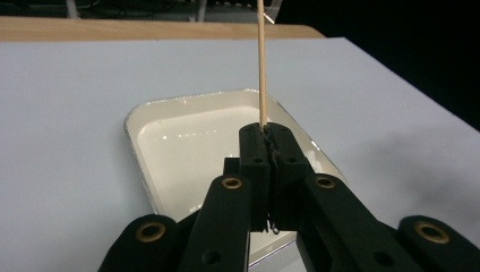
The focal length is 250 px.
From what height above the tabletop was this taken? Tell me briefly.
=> It's 6.4 inches up.
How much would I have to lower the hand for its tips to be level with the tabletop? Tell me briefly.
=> The tips are 3.2 inches up.
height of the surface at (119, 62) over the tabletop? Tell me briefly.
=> Its height is 0.0 inches.
